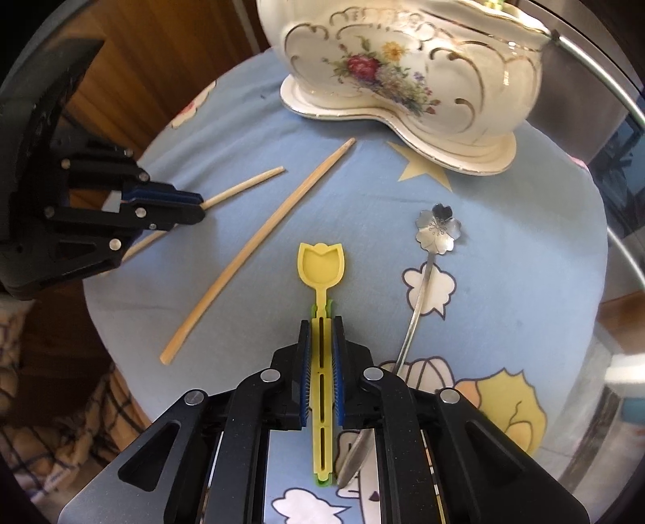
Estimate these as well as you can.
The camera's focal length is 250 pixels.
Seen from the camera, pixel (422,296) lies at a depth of 12.8 cm.
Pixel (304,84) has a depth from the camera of 13.7 cm.
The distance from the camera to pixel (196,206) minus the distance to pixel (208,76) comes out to -19.5 cm.
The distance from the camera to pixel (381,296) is 13.1 cm.
